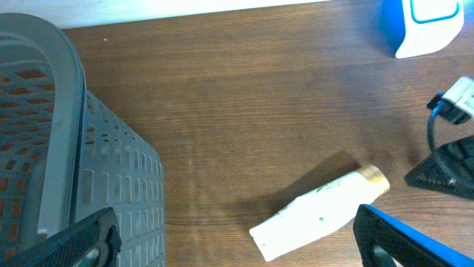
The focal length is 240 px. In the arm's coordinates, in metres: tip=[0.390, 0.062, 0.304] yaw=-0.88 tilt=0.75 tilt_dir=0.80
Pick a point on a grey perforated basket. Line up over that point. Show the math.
Grey perforated basket: pixel (81, 166)
Spot straight below the gripper: (256, 208)
Offset right in the image ≈ -0.101 m
Offset up in the image ≈ 0.027 m
Image right, in the arm's axes = (cos(yaw), sin(yaw)) = (cos(-0.88), sin(-0.88)) = (0.637, -0.771)
Image up, in the arm's axes = (-sin(yaw), cos(yaw)) = (0.771, 0.637)
Move = offset right × image right + offset up × image up = -0.101 × (0.637, -0.771) + 0.027 × (0.771, 0.637) = (-0.044, 0.095) m
Target = tip + move = (0.390, 0.062) + (-0.044, 0.095) = (0.346, 0.157) m
Distance to move = √((-0.044)² + 0.095²) = 0.105 m
Lined up to begin with (within 0.02 m)? 0.105 ≥ 0.02, so no
